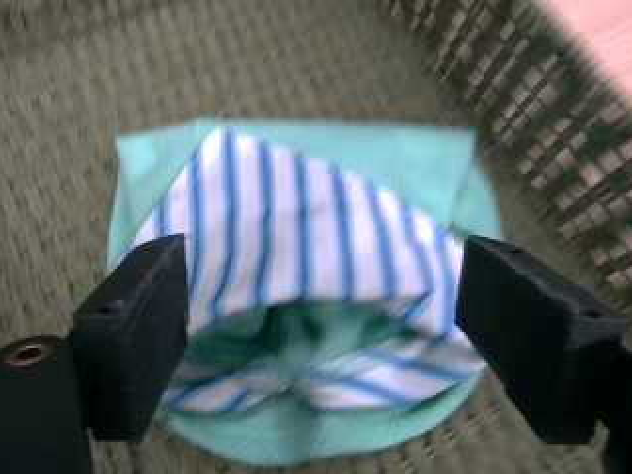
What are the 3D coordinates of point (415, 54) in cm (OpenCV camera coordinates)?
(5.4, -10.0, 23.7)

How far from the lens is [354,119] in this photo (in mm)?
222

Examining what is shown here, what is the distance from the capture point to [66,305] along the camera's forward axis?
0.595 ft

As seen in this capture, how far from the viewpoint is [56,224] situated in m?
0.19

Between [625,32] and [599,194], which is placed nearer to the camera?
[599,194]

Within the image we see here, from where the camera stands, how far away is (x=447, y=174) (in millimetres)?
212

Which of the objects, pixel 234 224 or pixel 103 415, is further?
pixel 234 224

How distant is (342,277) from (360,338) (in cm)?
2.7

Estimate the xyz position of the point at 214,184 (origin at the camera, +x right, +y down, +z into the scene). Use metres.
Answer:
(-0.041, -0.021, 0.172)

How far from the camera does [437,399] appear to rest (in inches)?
6.75

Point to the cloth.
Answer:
(301,295)

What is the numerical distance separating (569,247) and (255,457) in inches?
6.56

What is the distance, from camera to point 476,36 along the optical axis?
0.20 meters

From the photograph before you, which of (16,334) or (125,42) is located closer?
(16,334)

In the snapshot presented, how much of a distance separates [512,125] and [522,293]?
0.14m

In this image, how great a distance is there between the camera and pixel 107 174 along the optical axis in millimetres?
203

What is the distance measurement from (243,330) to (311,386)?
33 millimetres

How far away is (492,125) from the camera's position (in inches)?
8.35
